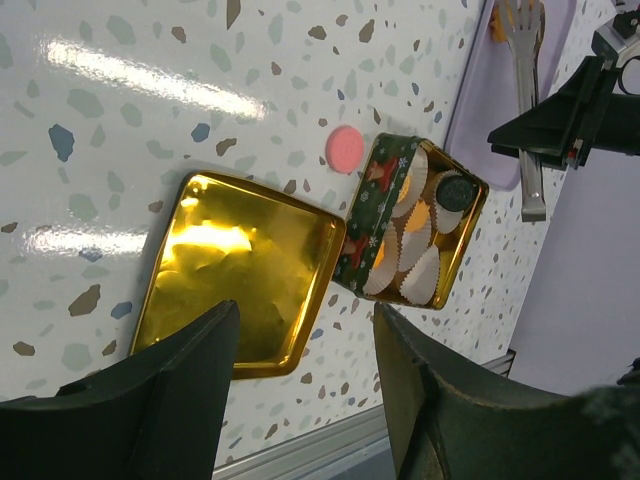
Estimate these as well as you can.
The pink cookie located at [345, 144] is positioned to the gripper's right.
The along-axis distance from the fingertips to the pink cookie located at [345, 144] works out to 9.5 in.
